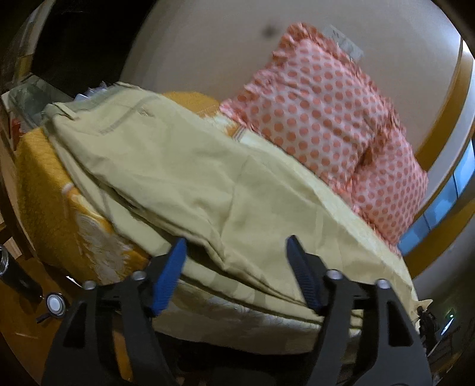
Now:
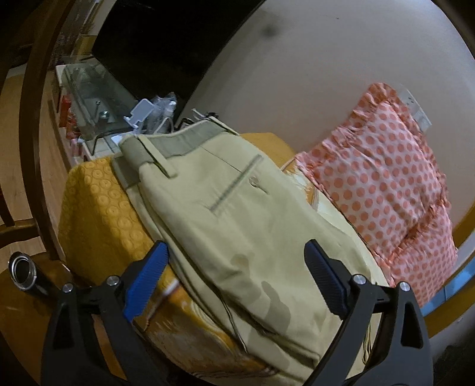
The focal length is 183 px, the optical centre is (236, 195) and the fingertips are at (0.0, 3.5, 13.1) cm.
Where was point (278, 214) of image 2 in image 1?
[164, 129]
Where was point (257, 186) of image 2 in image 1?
[144, 113]
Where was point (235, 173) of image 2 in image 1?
[126, 109]
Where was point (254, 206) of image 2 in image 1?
[139, 126]
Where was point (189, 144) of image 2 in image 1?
[95, 102]
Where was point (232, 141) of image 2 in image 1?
[131, 92]
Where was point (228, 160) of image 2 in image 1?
[123, 103]
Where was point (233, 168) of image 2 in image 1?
[126, 107]
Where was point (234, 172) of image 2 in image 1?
[125, 109]
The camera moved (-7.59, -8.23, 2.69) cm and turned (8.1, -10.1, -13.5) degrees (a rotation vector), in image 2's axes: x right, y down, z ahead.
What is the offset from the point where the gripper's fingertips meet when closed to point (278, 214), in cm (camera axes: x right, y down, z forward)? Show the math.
Match in image 1: (164, 129)
Lens distortion: too large to triangulate
Estimated depth ≈ 18.7 cm
Right of the camera ≈ 4.4 cm
Down from the camera ≈ 2.1 cm
From the fingertips = (right, down, depth) − fingertips = (4.4, 2.1, 18.7) − (0.0, 3.5, 13.1) = (4.4, -1.4, 5.6) cm
Would closing now pinch that exact spot? no
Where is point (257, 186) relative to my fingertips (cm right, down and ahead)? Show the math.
Match in image 1: (144, 113)
Lens distortion: too large to triangulate
Estimated depth ≈ 19.4 cm
Right of the camera = (x − centre x) × depth ÷ focal length = (257 − 236) × 19.4 ÷ 183 = 2.2 cm
Down from the camera = (y − centre y) × depth ÷ focal length = (186 − 195) × 19.4 ÷ 183 = -1.0 cm
From the fingertips = (right, down, depth) − fingertips = (2.2, -1.0, 19.4) − (0.0, 3.5, 13.1) = (2.2, -4.5, 6.3) cm
Would closing now pinch that exact spot? no
